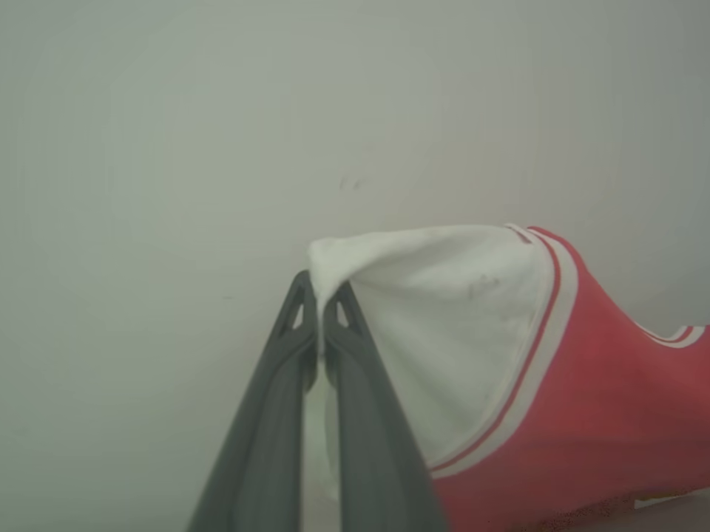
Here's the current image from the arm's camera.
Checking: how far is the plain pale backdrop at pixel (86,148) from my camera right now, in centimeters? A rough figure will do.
Its depth is about 25 centimeters.
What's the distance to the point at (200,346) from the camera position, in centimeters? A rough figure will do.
The camera is 32 centimeters from the point at (200,346).
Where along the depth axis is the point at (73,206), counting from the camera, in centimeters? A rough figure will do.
Close to 27 centimeters.
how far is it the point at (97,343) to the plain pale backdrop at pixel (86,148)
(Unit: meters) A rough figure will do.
Around 0.17 meters, point to point.
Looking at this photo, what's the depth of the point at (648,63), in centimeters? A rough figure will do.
Approximately 29 centimeters.
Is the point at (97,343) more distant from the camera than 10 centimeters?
Yes
